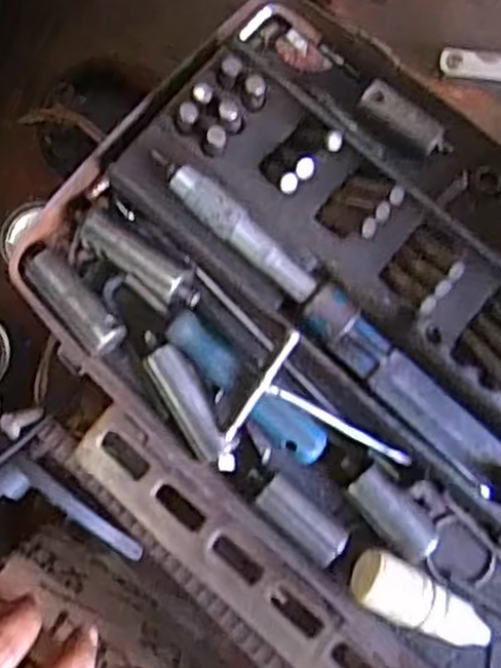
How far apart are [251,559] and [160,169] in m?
0.193

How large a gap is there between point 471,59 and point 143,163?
0.176 meters

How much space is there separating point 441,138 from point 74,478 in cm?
26.1

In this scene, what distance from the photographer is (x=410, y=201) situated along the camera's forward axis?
0.370 metres

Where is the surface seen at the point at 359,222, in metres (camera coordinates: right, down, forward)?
(0.051, -0.053, 0.375)

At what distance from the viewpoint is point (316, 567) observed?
1.253ft

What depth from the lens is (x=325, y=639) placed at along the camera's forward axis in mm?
401

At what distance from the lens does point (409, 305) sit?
375 mm

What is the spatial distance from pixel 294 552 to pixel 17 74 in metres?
0.524

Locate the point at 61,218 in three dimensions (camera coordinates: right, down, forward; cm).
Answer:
(-9.6, -5.9, 39.7)

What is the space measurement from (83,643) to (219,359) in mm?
145

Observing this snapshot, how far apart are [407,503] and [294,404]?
6.7 cm

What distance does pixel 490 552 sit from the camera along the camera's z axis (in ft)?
1.294

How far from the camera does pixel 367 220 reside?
0.368 m

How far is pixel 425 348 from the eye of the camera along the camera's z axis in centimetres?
37.0

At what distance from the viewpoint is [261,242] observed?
36.4 centimetres

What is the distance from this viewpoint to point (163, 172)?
0.366 metres

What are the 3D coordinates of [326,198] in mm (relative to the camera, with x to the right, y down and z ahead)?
(36, -66, 383)
